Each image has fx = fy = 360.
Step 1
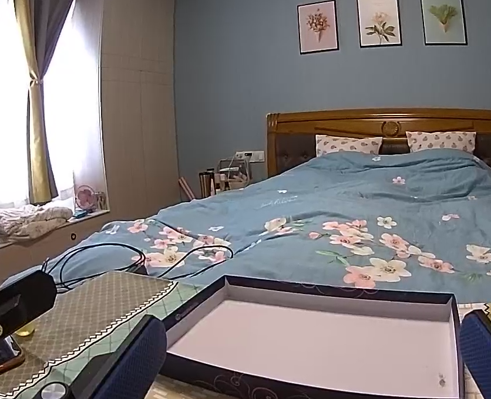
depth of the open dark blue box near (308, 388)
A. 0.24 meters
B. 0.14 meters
A
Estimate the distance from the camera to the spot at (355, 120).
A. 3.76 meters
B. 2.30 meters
B
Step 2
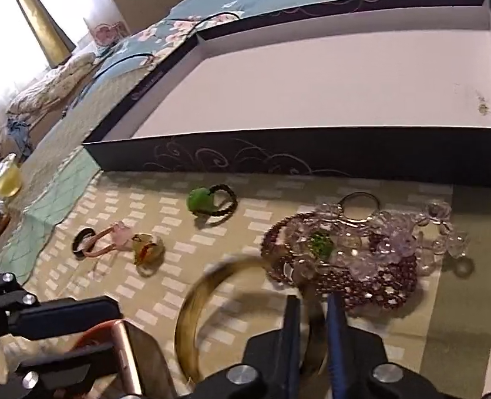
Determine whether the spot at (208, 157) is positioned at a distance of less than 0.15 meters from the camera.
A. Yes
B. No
B
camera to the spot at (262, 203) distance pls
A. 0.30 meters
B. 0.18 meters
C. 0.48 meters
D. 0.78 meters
B
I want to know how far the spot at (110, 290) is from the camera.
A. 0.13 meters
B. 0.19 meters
B
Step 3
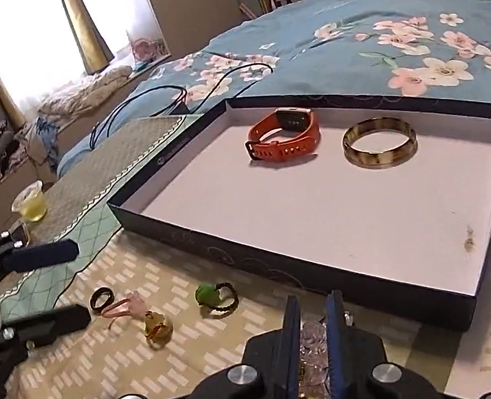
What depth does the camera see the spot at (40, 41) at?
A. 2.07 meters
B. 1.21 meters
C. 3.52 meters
A
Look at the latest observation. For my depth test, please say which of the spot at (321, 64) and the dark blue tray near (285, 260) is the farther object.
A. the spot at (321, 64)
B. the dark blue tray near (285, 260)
A
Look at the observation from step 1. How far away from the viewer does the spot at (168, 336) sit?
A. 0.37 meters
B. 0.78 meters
A
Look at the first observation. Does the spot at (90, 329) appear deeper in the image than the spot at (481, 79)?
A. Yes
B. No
B
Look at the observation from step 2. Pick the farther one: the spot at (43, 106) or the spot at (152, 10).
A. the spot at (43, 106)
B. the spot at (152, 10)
B
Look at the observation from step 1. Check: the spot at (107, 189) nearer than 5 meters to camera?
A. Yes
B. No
A
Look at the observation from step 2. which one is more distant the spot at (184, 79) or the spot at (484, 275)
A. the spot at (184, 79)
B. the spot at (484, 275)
A
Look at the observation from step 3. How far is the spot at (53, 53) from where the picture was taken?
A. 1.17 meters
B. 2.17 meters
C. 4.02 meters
B
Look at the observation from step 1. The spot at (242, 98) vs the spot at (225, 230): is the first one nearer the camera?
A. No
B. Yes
A
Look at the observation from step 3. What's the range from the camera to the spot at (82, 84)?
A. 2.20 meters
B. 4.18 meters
A
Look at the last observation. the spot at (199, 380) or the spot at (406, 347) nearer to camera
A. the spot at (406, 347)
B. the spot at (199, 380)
A
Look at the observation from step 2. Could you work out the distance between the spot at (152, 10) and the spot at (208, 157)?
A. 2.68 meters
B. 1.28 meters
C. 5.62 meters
A
